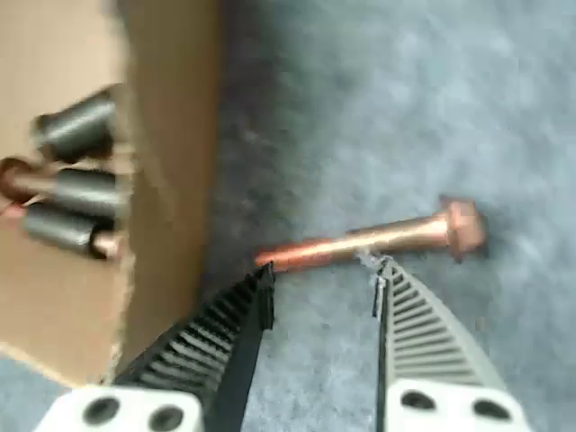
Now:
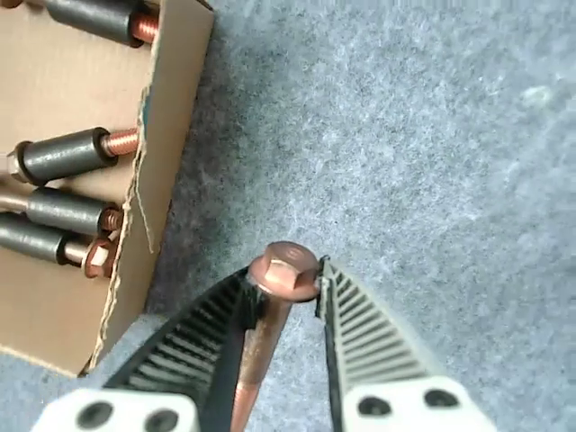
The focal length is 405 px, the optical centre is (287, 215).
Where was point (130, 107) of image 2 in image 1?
hidden
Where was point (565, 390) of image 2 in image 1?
out of view
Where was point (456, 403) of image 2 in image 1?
on the gripper
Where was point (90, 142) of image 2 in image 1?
[114, 100]
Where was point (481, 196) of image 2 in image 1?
out of view
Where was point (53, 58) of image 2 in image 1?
[85, 21]
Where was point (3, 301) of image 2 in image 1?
[19, 302]
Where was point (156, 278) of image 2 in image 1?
[201, 279]
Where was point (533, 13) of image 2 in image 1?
out of view
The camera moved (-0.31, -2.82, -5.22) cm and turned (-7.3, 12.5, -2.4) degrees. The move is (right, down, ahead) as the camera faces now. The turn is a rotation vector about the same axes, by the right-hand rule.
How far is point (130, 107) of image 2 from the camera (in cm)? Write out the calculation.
Same point in image 1: hidden, so can't triangulate
Estimated depth ≈ 17.9 cm
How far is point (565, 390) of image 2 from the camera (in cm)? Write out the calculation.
Same point in image 1: out of view, so can't triangulate
Estimated depth ≈ 19.1 cm
